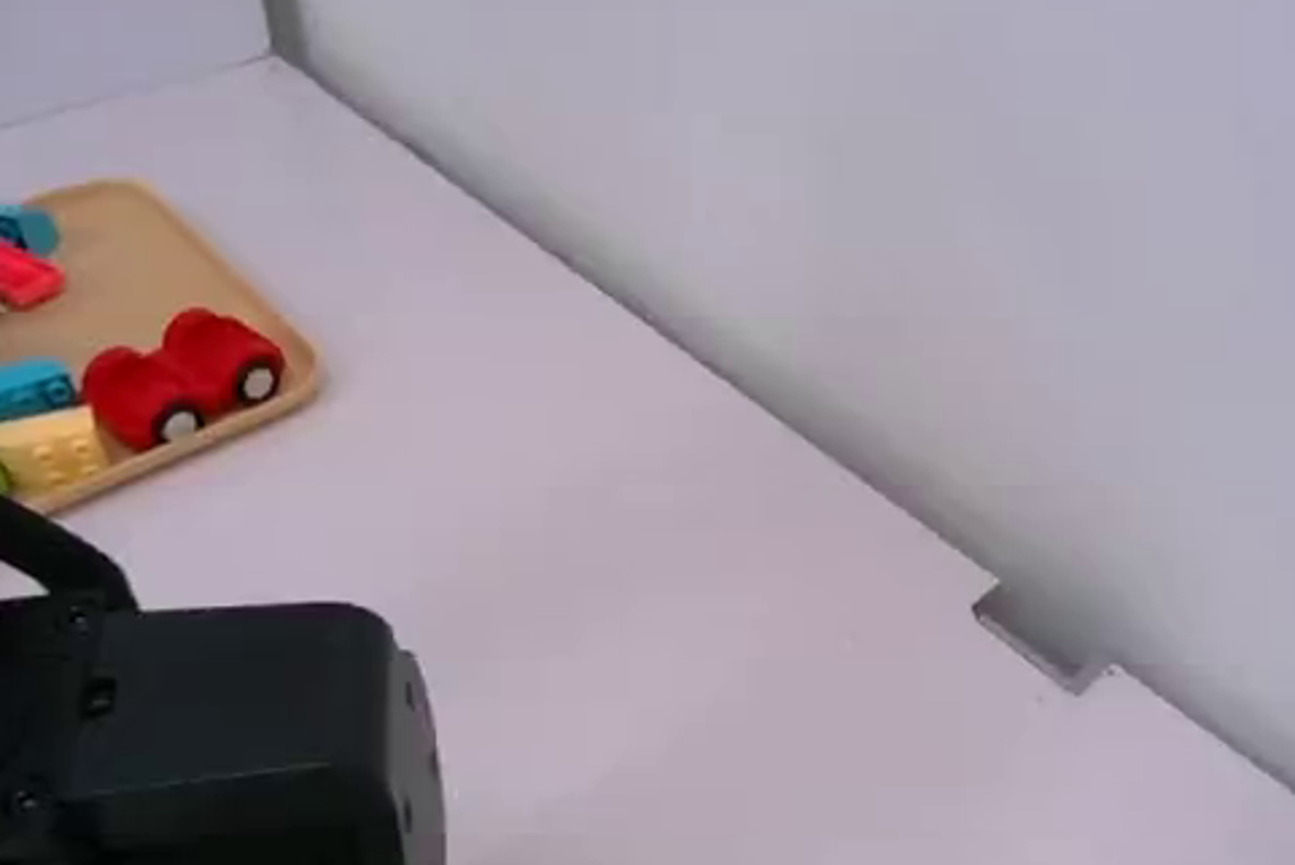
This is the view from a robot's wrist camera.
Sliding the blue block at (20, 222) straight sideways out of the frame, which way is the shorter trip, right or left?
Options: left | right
left
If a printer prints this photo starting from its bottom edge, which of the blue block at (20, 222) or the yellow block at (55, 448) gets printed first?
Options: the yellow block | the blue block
the yellow block
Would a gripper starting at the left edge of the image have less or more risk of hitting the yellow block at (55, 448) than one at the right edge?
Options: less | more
more
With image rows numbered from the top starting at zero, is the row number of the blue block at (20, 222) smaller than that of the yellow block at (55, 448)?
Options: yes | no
yes
